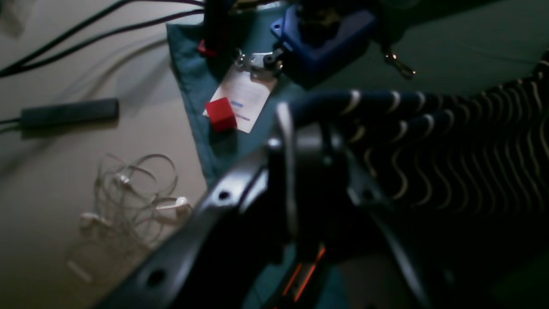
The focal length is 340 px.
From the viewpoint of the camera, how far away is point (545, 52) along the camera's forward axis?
49.0 centimetres

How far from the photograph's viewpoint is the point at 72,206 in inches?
16.72

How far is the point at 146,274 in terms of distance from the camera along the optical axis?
0.065m

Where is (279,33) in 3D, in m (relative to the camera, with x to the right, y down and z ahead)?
(0.009, -0.171, 0.486)

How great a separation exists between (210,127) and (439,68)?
34.4 cm

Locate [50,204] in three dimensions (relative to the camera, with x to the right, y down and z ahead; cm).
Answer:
(-27.0, 6.2, 42.7)

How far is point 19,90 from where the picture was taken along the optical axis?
495 millimetres

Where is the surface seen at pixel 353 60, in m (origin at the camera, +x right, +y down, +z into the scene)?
(0.119, -0.140, 0.496)

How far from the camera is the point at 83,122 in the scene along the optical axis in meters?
0.469

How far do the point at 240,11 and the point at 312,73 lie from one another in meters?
0.161

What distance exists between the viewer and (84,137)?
1.513ft

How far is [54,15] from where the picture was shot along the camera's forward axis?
0.546 meters

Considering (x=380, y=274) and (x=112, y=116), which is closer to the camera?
(x=380, y=274)

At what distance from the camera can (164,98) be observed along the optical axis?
1.571 feet

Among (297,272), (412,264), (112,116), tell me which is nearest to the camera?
(412,264)

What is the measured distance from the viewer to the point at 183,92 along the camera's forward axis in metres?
0.481

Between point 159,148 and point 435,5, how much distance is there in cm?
48.0

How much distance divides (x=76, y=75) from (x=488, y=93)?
1.914 ft

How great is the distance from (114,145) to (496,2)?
0.629m

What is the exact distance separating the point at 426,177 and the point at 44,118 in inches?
19.45

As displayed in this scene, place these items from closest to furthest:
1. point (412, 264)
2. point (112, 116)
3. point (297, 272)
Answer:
point (412, 264) < point (297, 272) < point (112, 116)

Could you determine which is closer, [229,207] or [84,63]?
[229,207]
